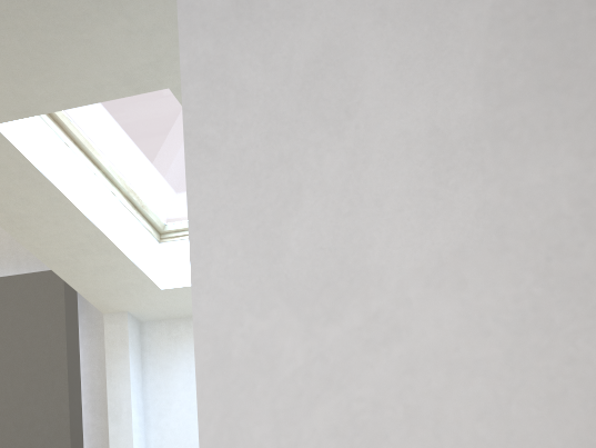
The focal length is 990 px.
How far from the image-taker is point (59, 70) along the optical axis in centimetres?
484

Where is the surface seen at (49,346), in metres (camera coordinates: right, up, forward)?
(-2.06, -1.00, 8.05)

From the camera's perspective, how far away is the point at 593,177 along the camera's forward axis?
658mm

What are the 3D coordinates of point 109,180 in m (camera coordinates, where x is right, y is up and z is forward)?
(-1.18, 0.27, 6.24)

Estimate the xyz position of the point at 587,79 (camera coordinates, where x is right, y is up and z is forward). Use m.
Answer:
(0.19, 0.09, 0.67)

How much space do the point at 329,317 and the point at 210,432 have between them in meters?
0.13

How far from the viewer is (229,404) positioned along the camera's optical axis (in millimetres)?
725

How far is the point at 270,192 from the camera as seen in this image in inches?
29.2

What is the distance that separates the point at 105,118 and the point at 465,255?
528 centimetres

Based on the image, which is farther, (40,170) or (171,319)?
(171,319)

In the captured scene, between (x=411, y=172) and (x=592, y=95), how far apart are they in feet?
0.42

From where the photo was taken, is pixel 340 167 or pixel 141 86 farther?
pixel 141 86

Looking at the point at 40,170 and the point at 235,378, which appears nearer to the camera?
the point at 235,378

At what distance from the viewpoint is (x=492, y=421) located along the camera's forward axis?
653 mm

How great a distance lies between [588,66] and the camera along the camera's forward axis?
67 centimetres

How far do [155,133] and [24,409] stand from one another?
131 inches

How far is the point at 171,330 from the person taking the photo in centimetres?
705

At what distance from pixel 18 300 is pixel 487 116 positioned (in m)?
7.97

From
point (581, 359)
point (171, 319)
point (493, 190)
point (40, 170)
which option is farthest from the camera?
point (171, 319)

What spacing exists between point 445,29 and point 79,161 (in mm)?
5454

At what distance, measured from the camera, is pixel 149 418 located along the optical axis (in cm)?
700

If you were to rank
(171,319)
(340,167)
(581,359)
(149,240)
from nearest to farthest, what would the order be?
(581,359), (340,167), (149,240), (171,319)

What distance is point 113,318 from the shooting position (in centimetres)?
705
